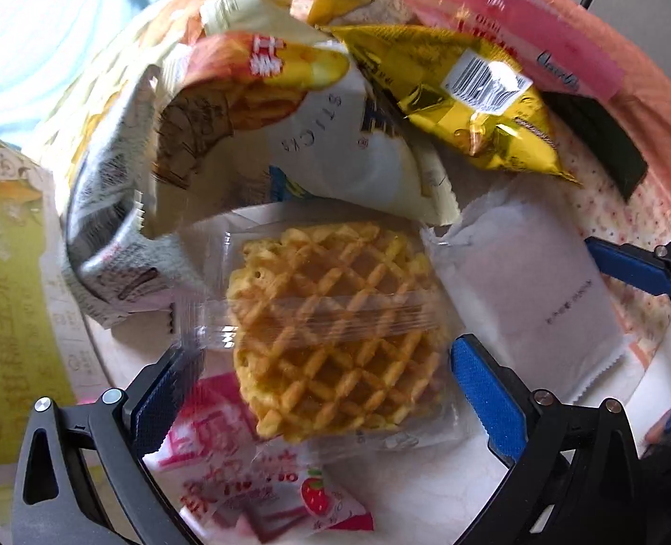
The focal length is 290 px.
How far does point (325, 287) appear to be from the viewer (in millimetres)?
95

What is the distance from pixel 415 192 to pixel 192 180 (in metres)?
0.081

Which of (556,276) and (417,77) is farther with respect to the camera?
(556,276)

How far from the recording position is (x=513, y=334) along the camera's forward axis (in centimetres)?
11.4

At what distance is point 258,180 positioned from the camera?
9.7cm

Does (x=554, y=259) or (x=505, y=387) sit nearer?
(x=505, y=387)

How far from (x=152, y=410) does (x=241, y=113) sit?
0.095m

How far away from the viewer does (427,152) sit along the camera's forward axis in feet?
0.353

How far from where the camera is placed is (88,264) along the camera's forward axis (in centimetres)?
8.5

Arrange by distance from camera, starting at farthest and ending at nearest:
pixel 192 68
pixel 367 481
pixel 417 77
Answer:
pixel 367 481, pixel 417 77, pixel 192 68

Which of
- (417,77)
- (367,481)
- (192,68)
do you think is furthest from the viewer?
(367,481)

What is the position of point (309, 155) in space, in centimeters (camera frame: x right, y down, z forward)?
(-0.9, -4.0, 9.3)

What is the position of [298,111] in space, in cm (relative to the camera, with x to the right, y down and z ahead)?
(-1.2, -5.2, 8.4)

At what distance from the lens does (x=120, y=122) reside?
0.280ft

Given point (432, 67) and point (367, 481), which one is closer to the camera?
point (432, 67)

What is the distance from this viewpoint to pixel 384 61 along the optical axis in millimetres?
89

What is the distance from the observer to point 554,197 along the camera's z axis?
0.118 meters

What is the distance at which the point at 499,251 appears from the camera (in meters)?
0.120

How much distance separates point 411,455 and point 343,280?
8.9 cm

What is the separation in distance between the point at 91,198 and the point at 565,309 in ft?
0.722

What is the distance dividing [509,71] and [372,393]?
133 mm

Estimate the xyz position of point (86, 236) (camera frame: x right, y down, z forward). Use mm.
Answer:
(-100, -12, 86)
